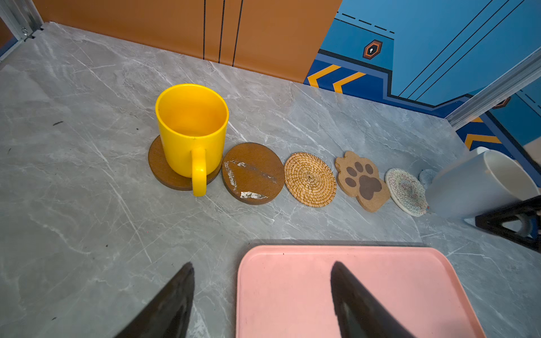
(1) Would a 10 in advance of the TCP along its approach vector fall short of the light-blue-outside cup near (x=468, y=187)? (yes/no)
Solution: no
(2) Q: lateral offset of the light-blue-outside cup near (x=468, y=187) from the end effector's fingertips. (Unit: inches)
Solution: 12.7 in to the right
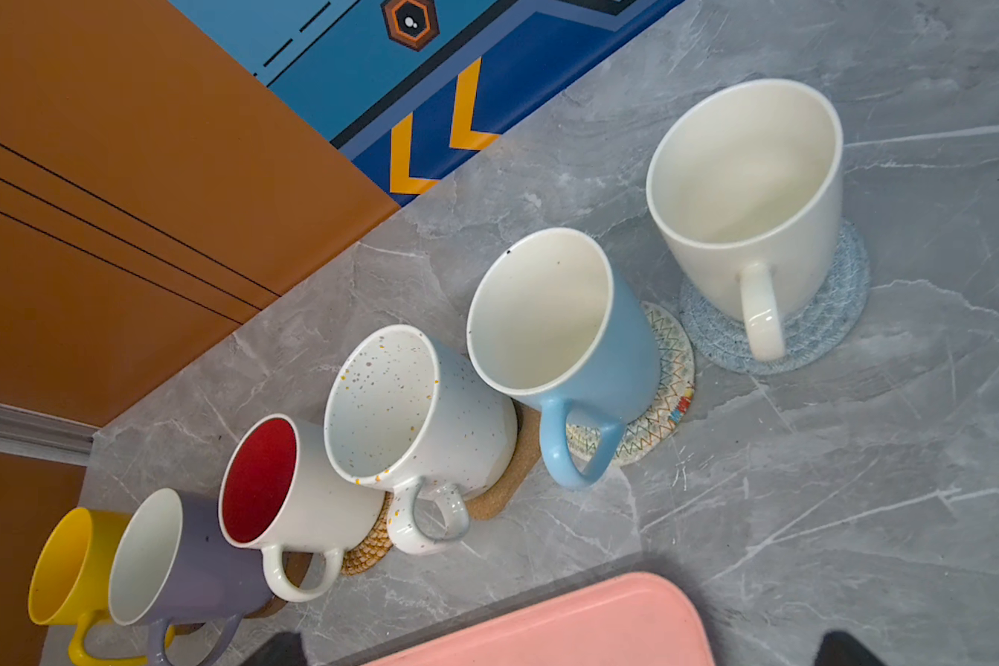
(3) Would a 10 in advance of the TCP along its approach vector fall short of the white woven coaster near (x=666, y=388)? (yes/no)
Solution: no
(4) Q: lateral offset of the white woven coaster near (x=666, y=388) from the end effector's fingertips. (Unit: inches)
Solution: 2.6 in to the right
